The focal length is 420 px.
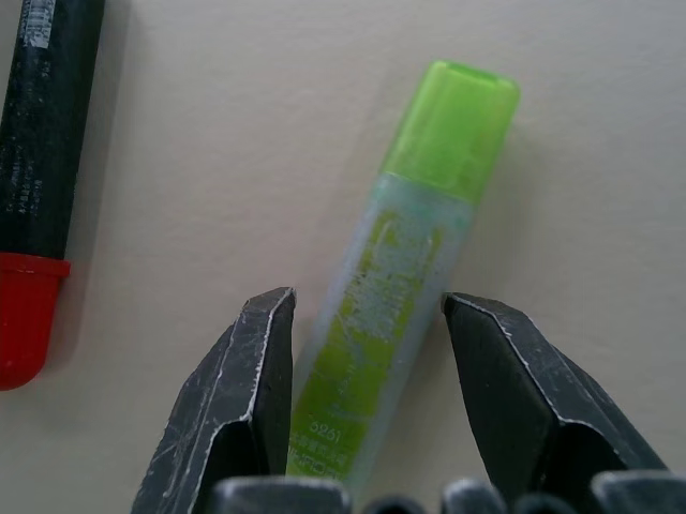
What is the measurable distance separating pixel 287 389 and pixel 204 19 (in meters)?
0.109

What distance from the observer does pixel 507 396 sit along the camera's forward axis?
69 millimetres

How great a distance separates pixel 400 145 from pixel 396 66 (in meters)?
0.032

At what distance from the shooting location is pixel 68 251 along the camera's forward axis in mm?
117

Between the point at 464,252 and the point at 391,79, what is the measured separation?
0.051 meters

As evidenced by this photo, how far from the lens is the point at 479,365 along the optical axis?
0.080m

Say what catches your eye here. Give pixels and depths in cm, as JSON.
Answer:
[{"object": "highlighter", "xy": [399, 276], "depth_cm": 9.4}]

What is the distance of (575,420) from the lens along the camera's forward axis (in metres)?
0.059

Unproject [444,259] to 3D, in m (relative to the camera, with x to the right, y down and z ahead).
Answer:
(0.024, 0.001, 0.095)

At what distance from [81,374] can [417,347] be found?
0.292 ft

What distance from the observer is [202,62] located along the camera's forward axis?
4.79 inches

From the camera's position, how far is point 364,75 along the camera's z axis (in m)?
0.116

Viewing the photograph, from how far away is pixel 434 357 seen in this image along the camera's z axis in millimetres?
105

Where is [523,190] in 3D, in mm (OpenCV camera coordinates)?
(47, -17, 105)

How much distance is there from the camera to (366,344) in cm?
9.5
